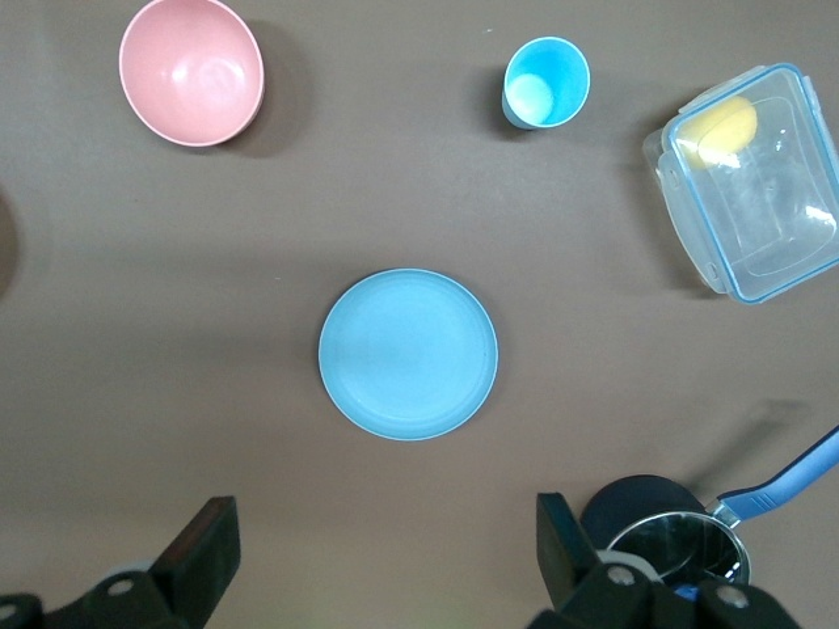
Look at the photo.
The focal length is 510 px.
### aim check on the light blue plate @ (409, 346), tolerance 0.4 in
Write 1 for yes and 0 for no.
0

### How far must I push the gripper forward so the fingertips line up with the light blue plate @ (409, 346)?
about 16.7 in

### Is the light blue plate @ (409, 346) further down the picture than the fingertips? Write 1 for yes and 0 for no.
0

